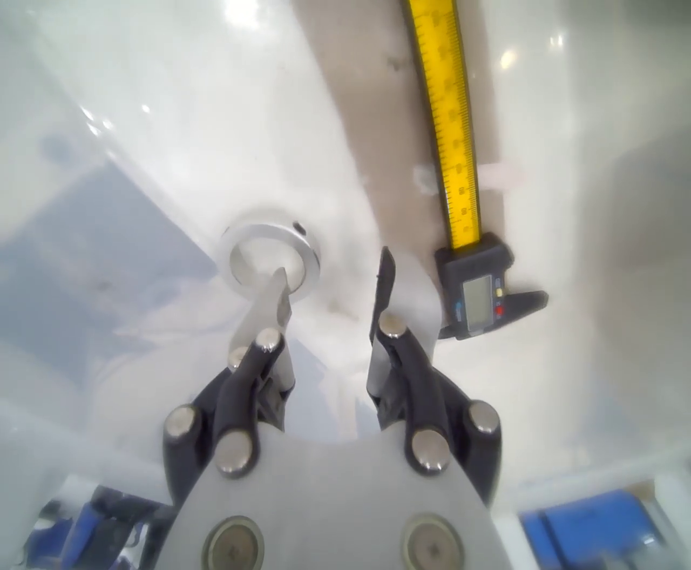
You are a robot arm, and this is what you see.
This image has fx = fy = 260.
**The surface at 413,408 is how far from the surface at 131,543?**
2.242 m

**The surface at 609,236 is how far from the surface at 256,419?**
0.196 m

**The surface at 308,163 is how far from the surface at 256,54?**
0.041 m

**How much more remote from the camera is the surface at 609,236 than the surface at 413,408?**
0.069 m

